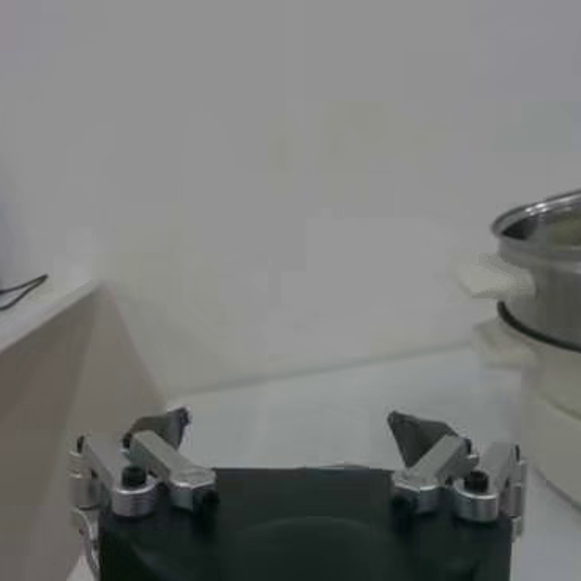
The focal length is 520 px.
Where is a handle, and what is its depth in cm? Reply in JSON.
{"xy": [491, 278], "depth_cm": 39.9}
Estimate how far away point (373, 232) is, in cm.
71.6
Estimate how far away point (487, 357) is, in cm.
42.7
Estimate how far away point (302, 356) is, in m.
0.768
